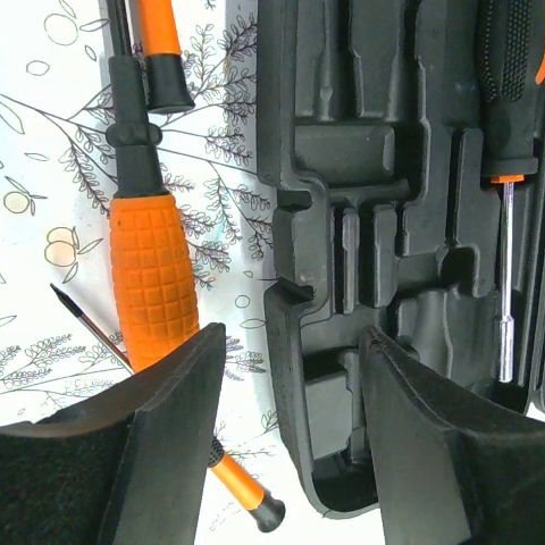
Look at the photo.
Which side of the thick black-and-orange rubber-handled screwdriver at 517,28, right or left in the image, would need padding to protect it from a sideways knock against the slim screwdriver at 267,510? Answer: left
In a mirrored, selfie-style preview of this shot, which way from the thick black-and-orange rubber-handled screwdriver at 517,28 is the slim screwdriver at 267,510: left or right? Answer: right
